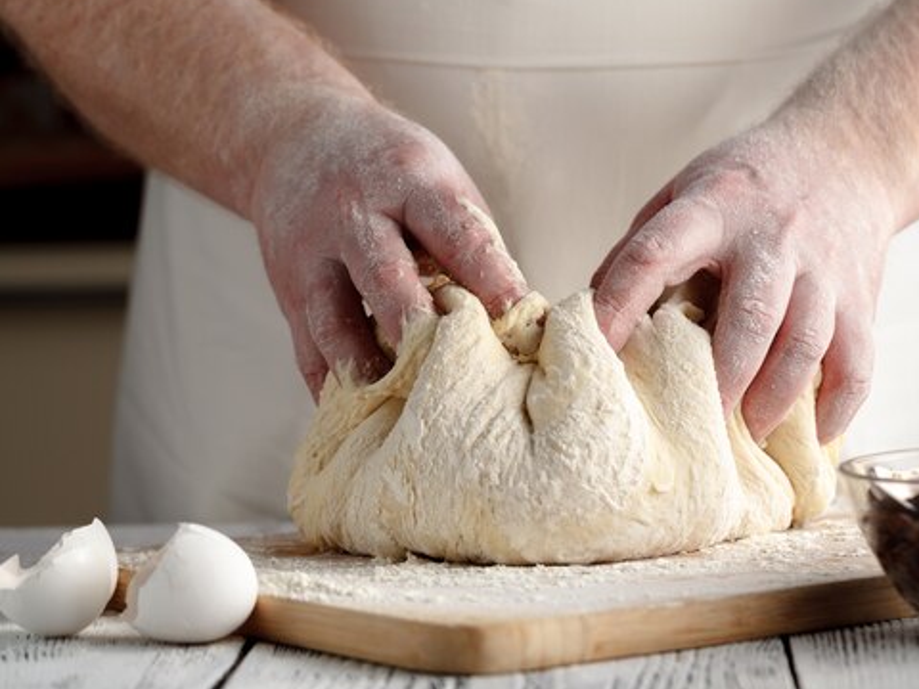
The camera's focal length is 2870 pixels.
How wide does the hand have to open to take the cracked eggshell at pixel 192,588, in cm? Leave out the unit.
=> 4.0
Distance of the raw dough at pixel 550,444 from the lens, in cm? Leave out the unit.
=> 112.6
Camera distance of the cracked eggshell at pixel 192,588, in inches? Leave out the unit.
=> 40.3
